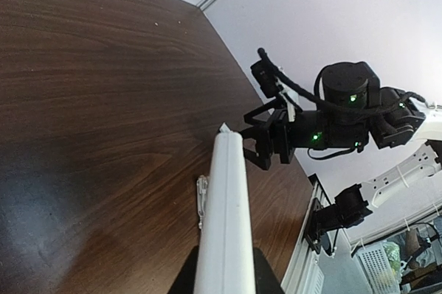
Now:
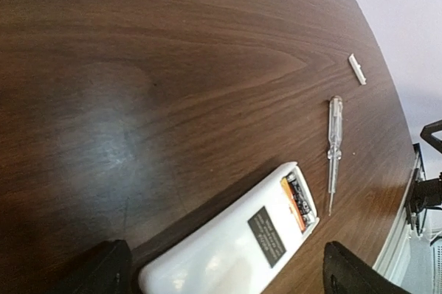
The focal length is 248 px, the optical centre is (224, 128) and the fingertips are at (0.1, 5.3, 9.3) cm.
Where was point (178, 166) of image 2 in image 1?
[77, 266]
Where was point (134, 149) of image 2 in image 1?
[47, 260]
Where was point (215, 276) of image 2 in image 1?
out of view
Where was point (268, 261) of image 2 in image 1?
out of view
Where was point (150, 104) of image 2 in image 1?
[50, 228]
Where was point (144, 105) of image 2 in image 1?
[47, 230]
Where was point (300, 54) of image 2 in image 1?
[164, 148]
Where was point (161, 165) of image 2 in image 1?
[66, 267]
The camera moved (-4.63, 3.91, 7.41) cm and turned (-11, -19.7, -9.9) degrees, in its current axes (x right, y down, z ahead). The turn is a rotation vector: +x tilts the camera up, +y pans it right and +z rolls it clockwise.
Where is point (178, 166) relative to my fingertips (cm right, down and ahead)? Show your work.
In image 1: (77, 266)
Lens distortion: too large to triangulate
Estimated depth ≈ 13.3 cm
Right of the camera = (x - centre x) · depth / focal length = (178 - 224) · 13.3 / 248 = -2.5 cm
Down from the camera = (y - centre y) · depth / focal length = (166 - 128) · 13.3 / 248 = 2.0 cm
Offset = (right, down, depth) - fingertips = (-2.5, 2.0, 13.3) - (0.1, 5.3, 9.3) = (-2.6, -3.3, 4.0) cm
Would closing now pinch that exact spot? no
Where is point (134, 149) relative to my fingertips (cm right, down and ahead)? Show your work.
In image 1: (47, 260)
Lens distortion: too large to triangulate
Estimated depth ≈ 12.1 cm
Right of the camera ≈ -4.6 cm
Down from the camera ≈ 1.0 cm
Offset = (right, down, depth) - fingertips = (-4.6, 1.0, 12.1) - (0.1, 5.3, 9.3) = (-4.7, -4.3, 2.8) cm
Would closing now pinch that exact spot? no
